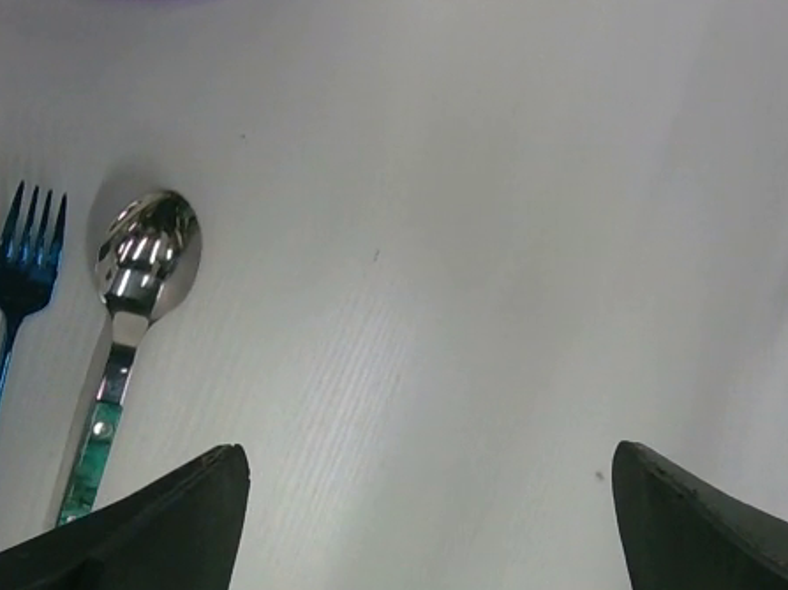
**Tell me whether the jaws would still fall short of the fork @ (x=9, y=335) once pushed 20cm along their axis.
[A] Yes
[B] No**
B

